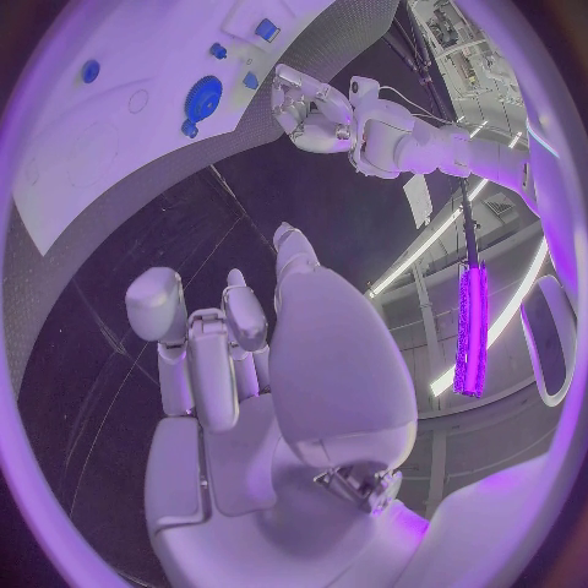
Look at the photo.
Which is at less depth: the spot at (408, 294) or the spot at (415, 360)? spot at (415, 360)
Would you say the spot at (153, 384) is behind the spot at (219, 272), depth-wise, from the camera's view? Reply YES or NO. NO
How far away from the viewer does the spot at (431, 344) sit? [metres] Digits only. 1.79
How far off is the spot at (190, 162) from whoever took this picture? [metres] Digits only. 0.27
